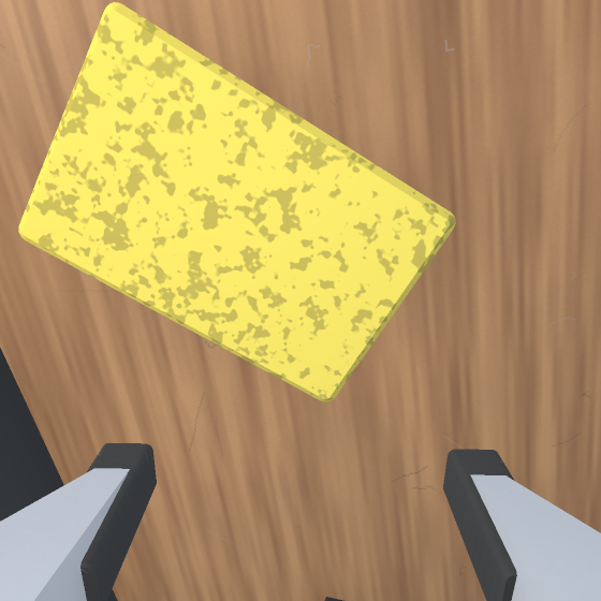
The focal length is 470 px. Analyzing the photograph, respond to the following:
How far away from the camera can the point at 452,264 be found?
0.481ft

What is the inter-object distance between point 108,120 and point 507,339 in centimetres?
13.3

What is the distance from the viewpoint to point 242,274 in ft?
0.397

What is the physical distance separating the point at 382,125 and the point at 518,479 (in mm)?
133

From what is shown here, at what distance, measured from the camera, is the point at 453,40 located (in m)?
0.127

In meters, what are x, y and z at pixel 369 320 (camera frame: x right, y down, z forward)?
(0.018, 0.005, 0.124)

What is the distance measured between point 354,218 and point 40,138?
9.7cm

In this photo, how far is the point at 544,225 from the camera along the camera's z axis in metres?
0.142

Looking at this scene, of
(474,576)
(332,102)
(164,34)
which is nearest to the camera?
(164,34)

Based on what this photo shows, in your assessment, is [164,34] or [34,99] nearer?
[164,34]

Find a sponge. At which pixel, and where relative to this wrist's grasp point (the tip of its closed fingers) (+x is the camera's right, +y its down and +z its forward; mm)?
(226, 209), offset (-18, -59, 14)

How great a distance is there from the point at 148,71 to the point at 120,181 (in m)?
0.026

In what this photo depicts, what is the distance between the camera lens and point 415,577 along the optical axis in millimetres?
186

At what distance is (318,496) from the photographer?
0.175 m

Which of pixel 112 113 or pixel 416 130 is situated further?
pixel 416 130

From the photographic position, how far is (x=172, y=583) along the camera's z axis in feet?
0.626

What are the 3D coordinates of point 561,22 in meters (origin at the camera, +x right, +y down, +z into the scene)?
(0.070, -0.075, 0.125)

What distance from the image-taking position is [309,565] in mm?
186
